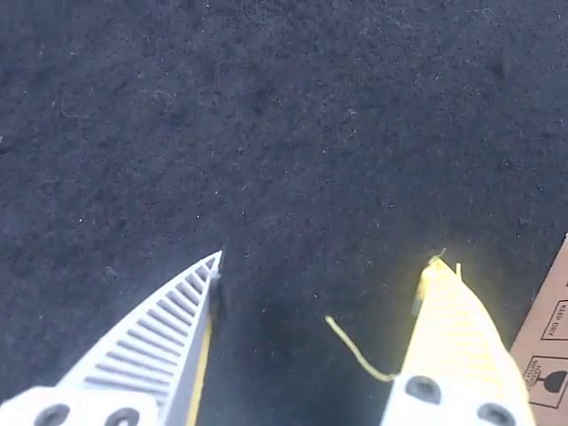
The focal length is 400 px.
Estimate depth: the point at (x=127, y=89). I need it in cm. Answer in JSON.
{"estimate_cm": 19.2}
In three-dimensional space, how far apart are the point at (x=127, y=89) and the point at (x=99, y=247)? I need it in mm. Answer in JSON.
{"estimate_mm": 77}
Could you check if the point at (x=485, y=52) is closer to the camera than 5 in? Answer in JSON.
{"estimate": false}
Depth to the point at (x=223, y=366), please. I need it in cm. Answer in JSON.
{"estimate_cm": 16.6}
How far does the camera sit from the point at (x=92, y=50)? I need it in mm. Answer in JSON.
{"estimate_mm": 198}
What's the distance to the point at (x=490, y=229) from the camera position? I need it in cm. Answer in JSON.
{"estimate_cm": 21.4}
